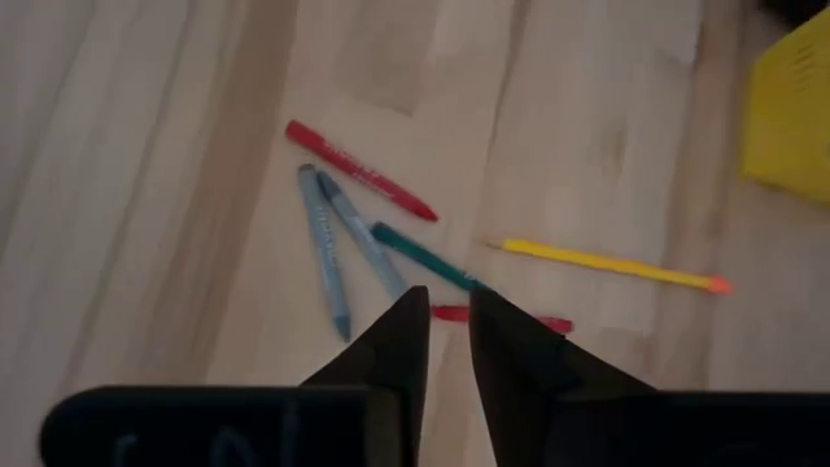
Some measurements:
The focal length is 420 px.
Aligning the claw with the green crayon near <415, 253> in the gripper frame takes 0.5 in to the left and 1.0 in down.
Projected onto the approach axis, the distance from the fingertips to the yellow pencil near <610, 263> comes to 5.3 in.
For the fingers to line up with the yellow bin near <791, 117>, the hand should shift 8.9 in to the right.
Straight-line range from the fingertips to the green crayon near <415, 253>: 4.2 in.
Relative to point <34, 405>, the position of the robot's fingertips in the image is higher.
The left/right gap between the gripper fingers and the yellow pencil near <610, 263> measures 4.1 in to the right.
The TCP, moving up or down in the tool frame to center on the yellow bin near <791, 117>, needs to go 1.5 in up.
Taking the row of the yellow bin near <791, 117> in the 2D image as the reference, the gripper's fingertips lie below it.
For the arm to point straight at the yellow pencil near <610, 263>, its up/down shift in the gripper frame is 1.8 in down.
